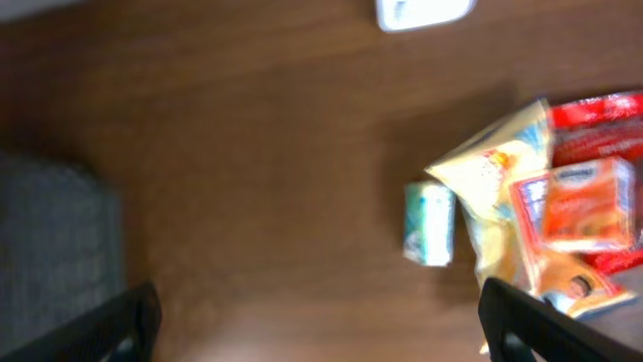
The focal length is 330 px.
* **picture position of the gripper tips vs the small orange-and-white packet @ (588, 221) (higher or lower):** lower
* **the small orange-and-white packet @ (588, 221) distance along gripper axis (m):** 0.14
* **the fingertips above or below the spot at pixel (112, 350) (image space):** above
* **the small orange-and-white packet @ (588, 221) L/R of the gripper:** right
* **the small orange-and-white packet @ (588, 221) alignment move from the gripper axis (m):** right 0.21, then down 0.07
